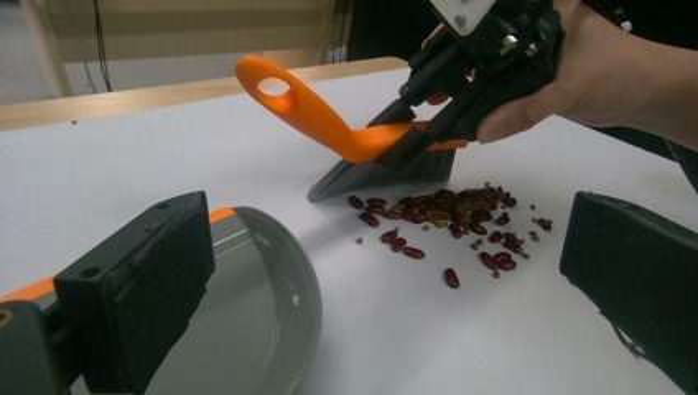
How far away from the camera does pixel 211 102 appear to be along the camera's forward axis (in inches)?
15.97

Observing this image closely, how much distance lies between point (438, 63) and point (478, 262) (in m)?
0.147

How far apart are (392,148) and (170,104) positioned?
29.0 cm

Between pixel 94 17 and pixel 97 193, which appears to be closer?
pixel 97 193

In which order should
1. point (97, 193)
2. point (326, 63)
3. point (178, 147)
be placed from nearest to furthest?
point (97, 193), point (178, 147), point (326, 63)

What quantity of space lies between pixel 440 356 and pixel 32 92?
217.1 cm

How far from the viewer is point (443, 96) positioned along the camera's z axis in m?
0.272

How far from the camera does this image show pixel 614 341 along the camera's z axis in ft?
0.747

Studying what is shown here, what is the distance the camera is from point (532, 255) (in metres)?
0.283

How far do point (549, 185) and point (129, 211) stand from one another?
0.395 metres

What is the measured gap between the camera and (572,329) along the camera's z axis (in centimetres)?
22.9

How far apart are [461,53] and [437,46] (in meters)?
0.018

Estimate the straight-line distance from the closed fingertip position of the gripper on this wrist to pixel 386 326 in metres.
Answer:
0.121

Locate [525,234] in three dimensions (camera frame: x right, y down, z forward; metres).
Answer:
(0.153, 0.033, 0.304)

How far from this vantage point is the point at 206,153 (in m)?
0.321

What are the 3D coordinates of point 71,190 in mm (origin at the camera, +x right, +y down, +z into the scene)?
(-200, -5, 256)

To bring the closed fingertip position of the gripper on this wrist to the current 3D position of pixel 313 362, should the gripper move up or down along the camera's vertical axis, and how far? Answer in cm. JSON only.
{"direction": "down", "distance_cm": 8.0}

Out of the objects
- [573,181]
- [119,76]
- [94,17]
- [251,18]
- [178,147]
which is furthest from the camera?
[251,18]

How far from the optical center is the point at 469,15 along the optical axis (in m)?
0.166

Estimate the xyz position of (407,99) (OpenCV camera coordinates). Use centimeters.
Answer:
(4.4, -7.1, 25.9)

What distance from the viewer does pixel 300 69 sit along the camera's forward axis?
591 mm

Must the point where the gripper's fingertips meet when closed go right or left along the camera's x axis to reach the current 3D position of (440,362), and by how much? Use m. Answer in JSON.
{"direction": "right", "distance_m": 0.041}

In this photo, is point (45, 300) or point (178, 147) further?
point (178, 147)

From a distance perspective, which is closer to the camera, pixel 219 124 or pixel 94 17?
pixel 219 124

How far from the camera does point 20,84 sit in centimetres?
168.6

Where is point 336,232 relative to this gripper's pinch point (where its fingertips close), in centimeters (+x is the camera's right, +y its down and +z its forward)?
(-1.9, 2.1, 15.5)

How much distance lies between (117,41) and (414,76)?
1.398 meters
